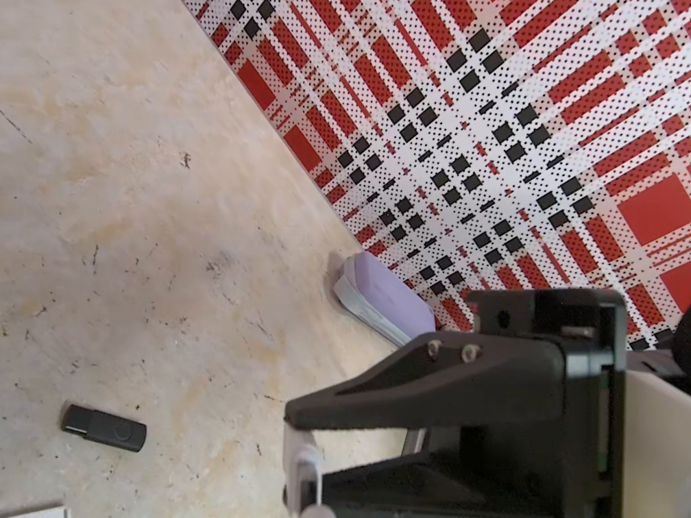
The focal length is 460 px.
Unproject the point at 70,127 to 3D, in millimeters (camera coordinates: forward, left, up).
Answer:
(401, 242, 107)

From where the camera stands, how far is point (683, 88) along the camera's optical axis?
0.590 m

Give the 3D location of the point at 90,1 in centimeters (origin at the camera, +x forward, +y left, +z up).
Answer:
(50.1, 27.5, 25.5)

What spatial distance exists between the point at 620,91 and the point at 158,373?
2.012ft

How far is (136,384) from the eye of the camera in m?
0.335

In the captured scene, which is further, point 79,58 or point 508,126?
point 508,126

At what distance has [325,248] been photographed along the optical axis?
2.048 ft

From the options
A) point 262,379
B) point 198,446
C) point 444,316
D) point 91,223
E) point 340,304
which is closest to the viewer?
point 198,446

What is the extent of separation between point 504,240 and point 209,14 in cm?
55.3

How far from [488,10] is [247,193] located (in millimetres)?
371

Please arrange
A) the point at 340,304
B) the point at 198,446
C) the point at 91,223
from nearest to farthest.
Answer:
1. the point at 198,446
2. the point at 91,223
3. the point at 340,304

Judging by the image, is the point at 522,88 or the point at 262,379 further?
the point at 522,88

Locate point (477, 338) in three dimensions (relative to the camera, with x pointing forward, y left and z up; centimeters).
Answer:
(16.0, -4.5, -2.6)

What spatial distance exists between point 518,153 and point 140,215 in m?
0.504

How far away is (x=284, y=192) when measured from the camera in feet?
2.020

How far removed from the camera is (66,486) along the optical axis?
268 millimetres

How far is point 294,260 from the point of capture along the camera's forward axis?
56.2cm

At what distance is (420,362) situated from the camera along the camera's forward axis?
0.175 meters

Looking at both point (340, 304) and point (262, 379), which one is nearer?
point (262, 379)

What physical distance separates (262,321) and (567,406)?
14.30 inches

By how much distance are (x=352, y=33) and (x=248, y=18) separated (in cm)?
16.3

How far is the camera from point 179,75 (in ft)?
1.836

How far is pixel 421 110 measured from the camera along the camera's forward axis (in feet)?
2.257
